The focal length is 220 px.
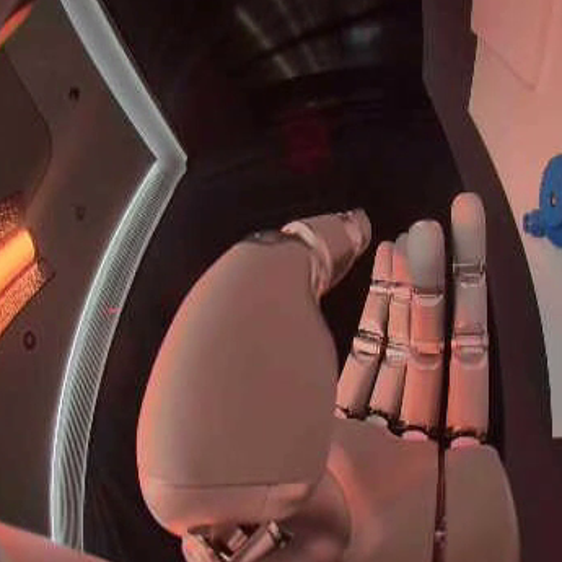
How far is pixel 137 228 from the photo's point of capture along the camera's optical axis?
1.088 m

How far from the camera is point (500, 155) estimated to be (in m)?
0.175

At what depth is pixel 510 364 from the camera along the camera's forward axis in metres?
0.181

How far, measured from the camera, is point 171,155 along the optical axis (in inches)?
47.02

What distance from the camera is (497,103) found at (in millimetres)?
153

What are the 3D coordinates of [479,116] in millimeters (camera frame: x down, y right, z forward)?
(-212, 294, 213)

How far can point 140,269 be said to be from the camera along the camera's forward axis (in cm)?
107.3

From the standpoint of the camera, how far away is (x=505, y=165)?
16.6cm

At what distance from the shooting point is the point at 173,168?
1203 mm

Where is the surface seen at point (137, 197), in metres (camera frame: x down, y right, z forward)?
(-0.364, -0.807, 1.083)

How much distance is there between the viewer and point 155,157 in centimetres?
114.8
